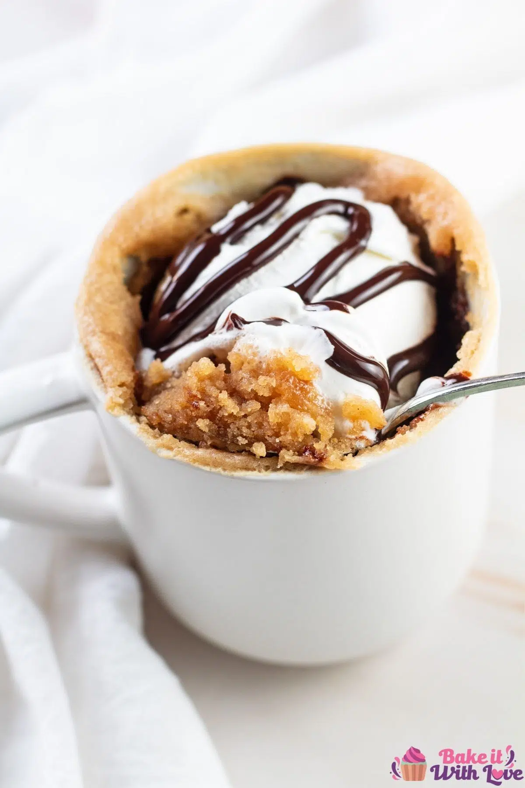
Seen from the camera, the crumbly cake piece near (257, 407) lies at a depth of 23.0 cm.
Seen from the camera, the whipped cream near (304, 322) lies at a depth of 23.8 cm.
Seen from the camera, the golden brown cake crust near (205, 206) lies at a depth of 28.3 cm.
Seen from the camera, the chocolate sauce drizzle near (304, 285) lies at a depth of 25.4 cm.
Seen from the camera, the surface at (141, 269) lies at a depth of 27.6 cm.
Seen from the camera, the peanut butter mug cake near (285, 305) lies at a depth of 24.2 cm.
